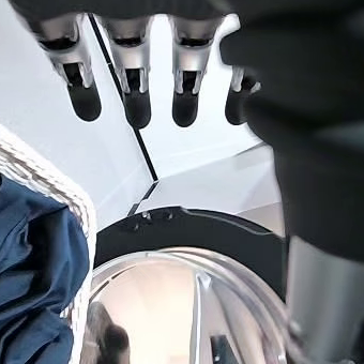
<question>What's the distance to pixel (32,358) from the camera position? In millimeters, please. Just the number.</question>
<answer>252</answer>
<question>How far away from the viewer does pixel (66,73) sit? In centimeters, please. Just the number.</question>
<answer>14.5</answer>
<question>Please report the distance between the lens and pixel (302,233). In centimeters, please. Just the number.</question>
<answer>7.5</answer>
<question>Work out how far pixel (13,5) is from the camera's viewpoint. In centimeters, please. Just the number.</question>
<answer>8.6</answer>
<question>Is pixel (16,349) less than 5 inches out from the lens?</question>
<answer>No</answer>
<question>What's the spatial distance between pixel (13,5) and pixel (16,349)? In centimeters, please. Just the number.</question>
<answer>25.1</answer>
